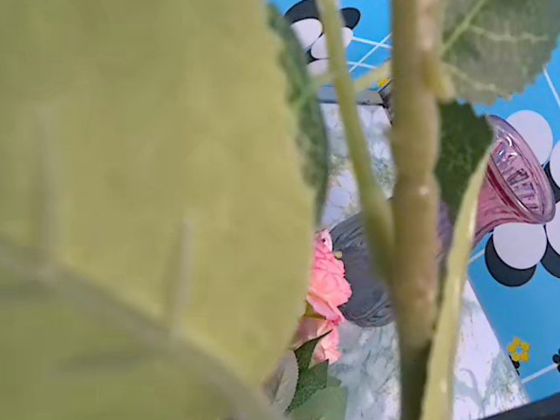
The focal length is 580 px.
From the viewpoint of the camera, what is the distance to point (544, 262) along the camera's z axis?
2.451 feet

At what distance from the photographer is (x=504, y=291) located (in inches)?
31.17

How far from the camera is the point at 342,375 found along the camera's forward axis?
550 millimetres

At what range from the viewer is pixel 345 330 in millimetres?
578

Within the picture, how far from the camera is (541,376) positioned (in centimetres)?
76.5

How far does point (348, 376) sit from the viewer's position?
0.554m

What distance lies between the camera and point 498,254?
79.2 centimetres
